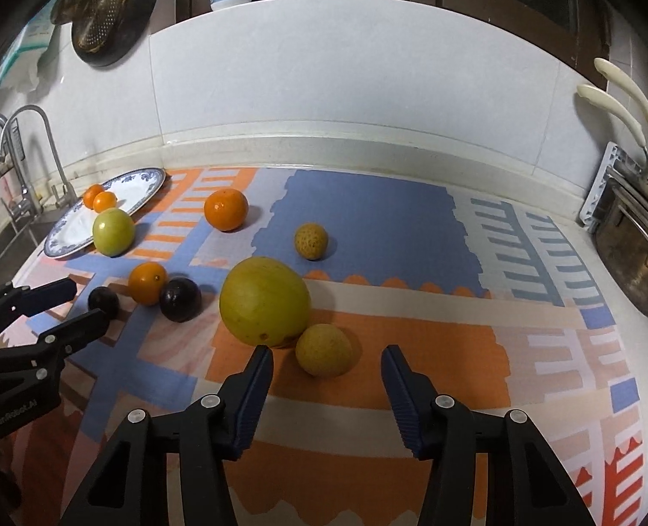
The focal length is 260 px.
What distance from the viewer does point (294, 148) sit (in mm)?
327

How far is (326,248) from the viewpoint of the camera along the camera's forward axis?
21.2cm

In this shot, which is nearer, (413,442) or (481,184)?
(413,442)

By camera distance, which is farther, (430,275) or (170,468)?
(430,275)

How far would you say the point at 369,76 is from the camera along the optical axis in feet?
0.859

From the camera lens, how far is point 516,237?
23.6cm

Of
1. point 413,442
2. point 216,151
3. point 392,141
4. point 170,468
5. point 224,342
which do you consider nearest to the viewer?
point 413,442

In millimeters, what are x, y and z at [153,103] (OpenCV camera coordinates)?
(-272, -262, 298)

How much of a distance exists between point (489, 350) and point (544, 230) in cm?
23.5

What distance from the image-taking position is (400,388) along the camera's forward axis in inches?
3.06

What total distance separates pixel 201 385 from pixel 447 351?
14.6 centimetres

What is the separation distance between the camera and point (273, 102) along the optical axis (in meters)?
0.301

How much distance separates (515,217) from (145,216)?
452 millimetres

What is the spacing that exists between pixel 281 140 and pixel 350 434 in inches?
13.20

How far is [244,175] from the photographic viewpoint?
31.2cm

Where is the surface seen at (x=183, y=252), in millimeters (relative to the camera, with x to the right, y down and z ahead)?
(-123, -11, 207)

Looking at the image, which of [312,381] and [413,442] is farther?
[312,381]

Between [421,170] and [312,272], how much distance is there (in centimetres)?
23.1

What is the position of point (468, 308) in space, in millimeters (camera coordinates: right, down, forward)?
(104, 31, 166)

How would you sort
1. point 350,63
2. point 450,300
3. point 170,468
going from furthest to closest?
1. point 350,63
2. point 450,300
3. point 170,468

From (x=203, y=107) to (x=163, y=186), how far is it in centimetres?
12.9

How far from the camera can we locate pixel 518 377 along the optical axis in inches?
4.83

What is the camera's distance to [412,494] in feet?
0.267
